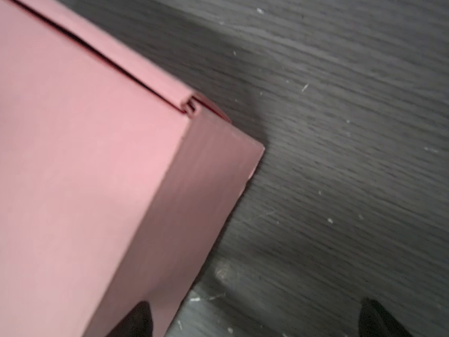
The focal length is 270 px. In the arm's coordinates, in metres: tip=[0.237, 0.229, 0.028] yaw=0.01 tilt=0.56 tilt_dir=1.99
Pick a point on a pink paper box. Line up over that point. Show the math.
Pink paper box: pixel (72, 171)
Where the gripper would land: (265, 291)
Gap right in the image ≈ -0.052 m
Gap up in the image ≈ 0.048 m
Image right, in the arm's axes = (cos(yaw), sin(yaw)) = (cos(0.01), sin(0.01)) = (1.000, 0.010)
Image up, in the arm's axes = (-sin(yaw), cos(yaw)) = (-0.010, 1.000)
Move = gap right × image right + gap up × image up = -0.052 × (1.000, 0.010) + 0.048 × (-0.010, 1.000) = (-0.052, 0.047) m
Target = tip + move = (0.237, 0.229) + (-0.052, 0.047) = (0.185, 0.276) m
Distance to move = √((-0.052)² + 0.047²) = 0.070 m
Lined up already (within 0.02 m)? 0.070 ≥ 0.02, so no
